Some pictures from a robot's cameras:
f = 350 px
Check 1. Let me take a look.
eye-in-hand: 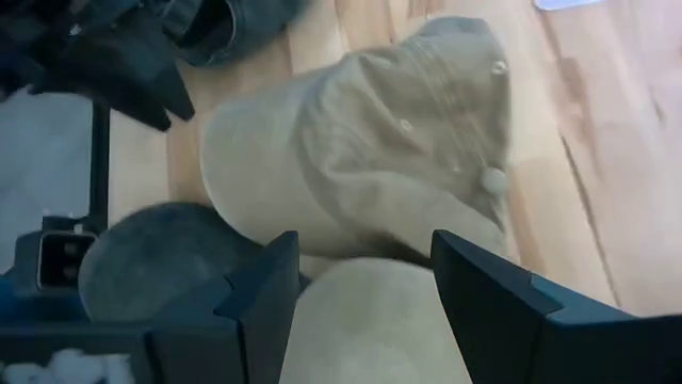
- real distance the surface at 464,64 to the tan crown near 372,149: 0.07 m.
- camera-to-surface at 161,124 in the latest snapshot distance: 0.21 m.
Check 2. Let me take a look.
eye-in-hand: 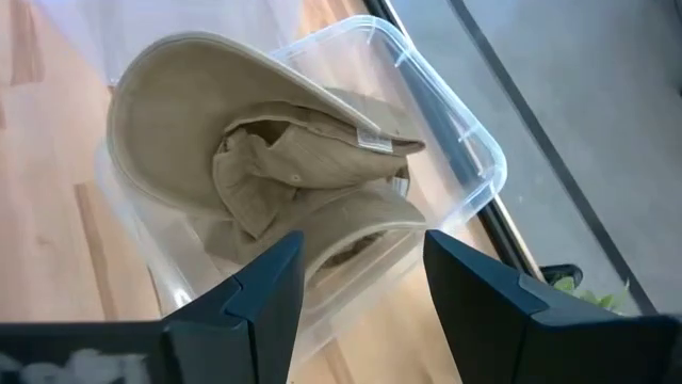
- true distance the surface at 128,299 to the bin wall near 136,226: 0.07 m.
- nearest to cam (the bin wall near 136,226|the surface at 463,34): The bin wall near 136,226.
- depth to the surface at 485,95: 1.52 m.
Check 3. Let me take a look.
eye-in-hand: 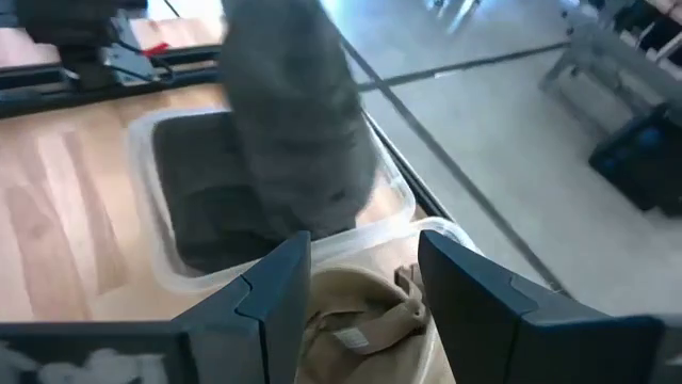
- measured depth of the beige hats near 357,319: 0.33 m.
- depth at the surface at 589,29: 2.43 m.
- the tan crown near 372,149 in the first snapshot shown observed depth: 0.20 m.
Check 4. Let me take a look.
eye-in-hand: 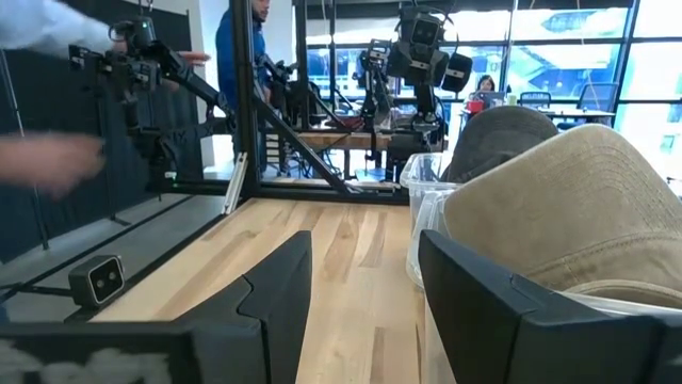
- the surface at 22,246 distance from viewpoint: 2.34 m.
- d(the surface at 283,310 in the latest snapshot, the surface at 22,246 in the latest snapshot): 3.14 m.
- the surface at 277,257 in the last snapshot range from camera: 0.08 m.
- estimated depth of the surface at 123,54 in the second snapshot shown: 0.40 m.
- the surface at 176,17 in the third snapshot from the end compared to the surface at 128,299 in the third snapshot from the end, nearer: The surface at 128,299 in the third snapshot from the end.
